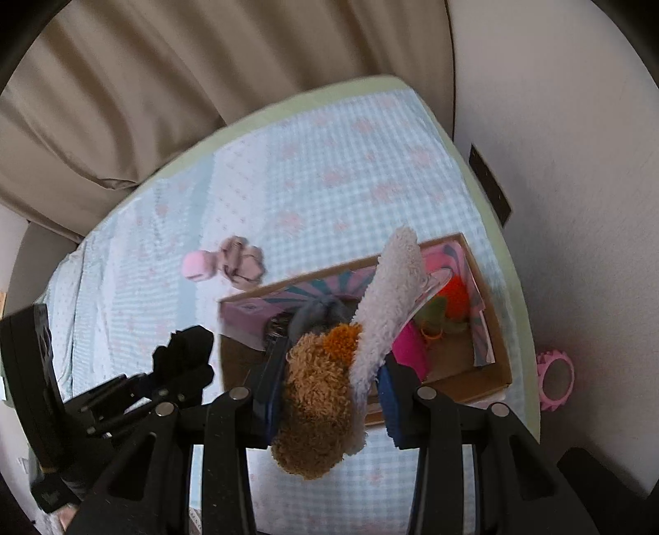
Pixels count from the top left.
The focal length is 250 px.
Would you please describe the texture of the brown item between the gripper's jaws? It has a fluffy, curly, plush-like texture.
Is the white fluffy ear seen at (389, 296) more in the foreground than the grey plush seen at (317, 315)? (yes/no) yes
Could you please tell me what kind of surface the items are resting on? A bed or mattress covered with a patterned sheet
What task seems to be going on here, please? The gripper seems to be moving a plush toy into or out of an open cardboard box.
